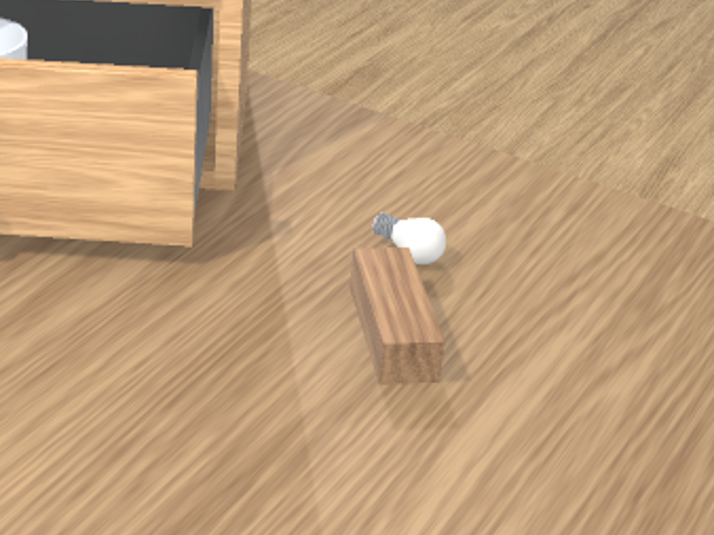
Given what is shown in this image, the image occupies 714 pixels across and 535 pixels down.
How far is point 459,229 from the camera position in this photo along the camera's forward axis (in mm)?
1060

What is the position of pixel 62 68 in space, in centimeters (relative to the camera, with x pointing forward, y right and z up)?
(90.4, -18.9, 12.8)

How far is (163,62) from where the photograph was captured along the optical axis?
110.6 cm

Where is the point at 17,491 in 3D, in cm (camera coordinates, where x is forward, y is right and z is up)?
(78.7, -18.9, -12.5)

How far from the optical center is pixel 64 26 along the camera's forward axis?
108.7cm

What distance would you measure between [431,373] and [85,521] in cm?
24.3

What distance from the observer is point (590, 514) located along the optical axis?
0.816 meters

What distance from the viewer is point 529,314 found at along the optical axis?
0.976 m

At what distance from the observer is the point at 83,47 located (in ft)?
3.601

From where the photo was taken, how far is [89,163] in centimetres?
94.2

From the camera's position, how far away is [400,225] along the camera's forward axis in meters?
1.009

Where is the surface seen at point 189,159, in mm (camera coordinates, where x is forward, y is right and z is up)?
(941, -111, 72)

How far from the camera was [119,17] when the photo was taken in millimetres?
1084
